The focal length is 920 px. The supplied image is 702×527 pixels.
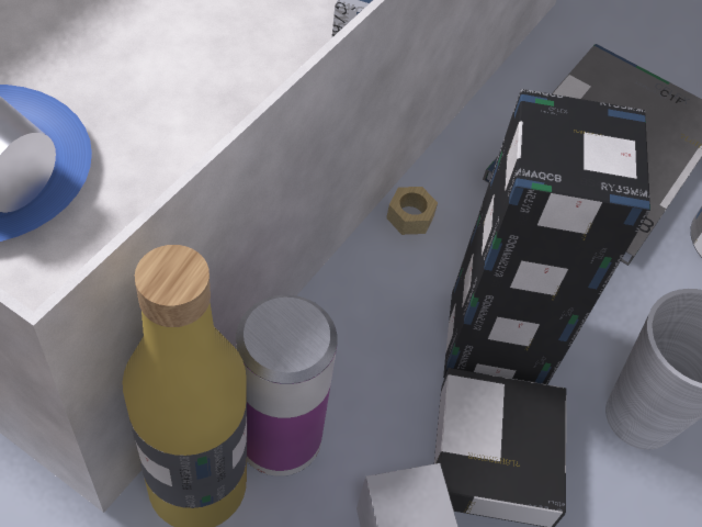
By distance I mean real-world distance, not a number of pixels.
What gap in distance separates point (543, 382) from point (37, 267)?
354 millimetres

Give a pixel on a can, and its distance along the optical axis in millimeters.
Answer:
[285, 381], 464 millimeters

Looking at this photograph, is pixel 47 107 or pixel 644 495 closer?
pixel 644 495

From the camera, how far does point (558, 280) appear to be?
0.51 metres

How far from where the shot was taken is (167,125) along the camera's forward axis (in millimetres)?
722

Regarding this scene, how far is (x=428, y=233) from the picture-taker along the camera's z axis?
27.15 inches

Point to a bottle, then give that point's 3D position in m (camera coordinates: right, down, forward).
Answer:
(185, 394), at (-0.075, 0.060, 0.419)

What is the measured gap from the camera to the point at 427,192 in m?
0.69

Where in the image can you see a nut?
(416,201)

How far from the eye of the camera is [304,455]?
0.55m

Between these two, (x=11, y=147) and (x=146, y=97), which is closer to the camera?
(x=11, y=147)

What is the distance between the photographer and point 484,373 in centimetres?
60.8

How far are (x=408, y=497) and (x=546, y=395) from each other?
0.13 m

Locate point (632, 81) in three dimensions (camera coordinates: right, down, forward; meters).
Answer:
(0.241, -0.155, 0.785)

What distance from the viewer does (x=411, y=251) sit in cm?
67.8

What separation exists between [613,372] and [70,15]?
1.737 ft

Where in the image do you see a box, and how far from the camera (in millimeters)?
[502,447], 566 millimeters

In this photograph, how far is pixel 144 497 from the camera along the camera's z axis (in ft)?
1.82

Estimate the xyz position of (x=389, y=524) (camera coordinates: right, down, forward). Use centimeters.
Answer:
(2.1, 14.4, 50.6)

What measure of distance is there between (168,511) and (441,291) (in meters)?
0.25

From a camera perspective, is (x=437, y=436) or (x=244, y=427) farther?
(x=437, y=436)
